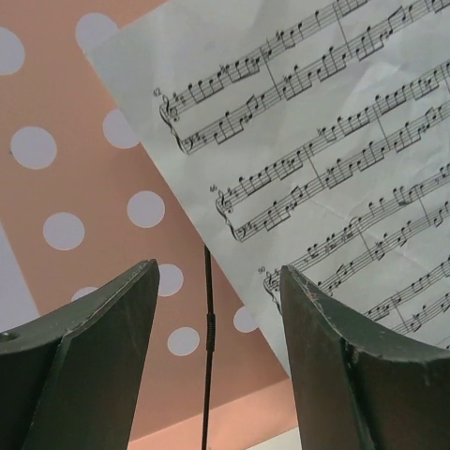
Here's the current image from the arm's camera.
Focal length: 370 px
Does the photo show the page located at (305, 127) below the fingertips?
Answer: No.
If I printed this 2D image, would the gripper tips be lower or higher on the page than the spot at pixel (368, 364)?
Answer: Higher.
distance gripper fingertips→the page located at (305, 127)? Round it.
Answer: About 3 in.
